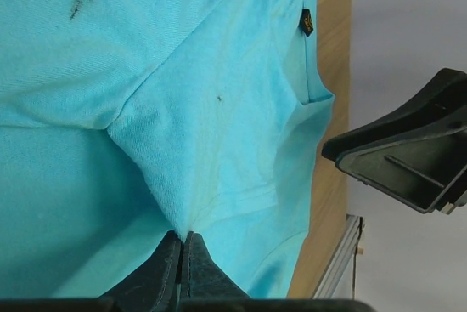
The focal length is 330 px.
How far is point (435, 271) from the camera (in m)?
0.559
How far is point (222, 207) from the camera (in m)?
0.217
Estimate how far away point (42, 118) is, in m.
0.116
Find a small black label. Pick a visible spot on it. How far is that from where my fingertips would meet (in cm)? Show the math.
Where the fingertips would meet: at (184, 238), depth ≈ 14.9 cm
Small black label: at (306, 23), depth ≈ 26.8 cm
Forward = object depth - fingertip depth = 26.8 - 14.9 = 11.9 cm
Right of the fingertips ≈ 9.4 cm
Down from the fingertips ≈ -16.1 cm
Total distance = sqrt(forward^2 + right^2 + down^2) = sqrt(11.9^2 + 9.4^2 + (-16.1)^2) = 22.1 cm
